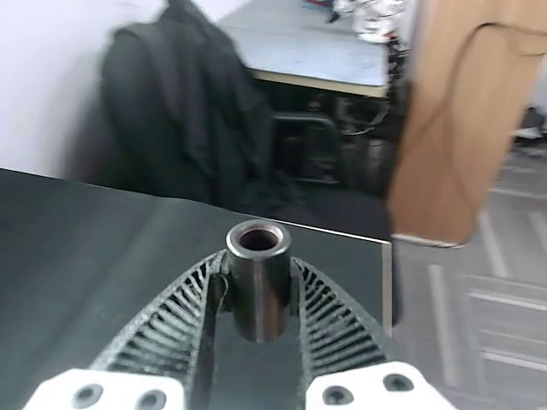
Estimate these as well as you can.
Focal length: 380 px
In this image, the depth of the grey sleeve at [256, 283] is roughly twelve centimetres.
The vector from the dark coat at [179, 112] to pixel [306, 66] has a length of forty-six centimetres.
The distance from the camera to the dark coat at [179, 112] is seventy-eight centimetres.
In terms of distance to the camera, between pixel [305, 271] and pixel [345, 323] the larger belongs to pixel [305, 271].
Pixel [306, 66] is at a depth of one hundred eight centimetres.
